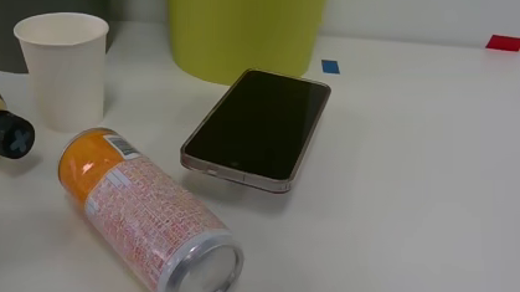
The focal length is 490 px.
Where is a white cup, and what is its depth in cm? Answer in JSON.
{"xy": [66, 62], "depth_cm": 36.7}
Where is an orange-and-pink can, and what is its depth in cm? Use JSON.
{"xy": [169, 239], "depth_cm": 24.8}
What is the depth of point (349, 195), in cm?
36.6
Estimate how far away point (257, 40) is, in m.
0.478
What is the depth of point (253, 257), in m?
0.308
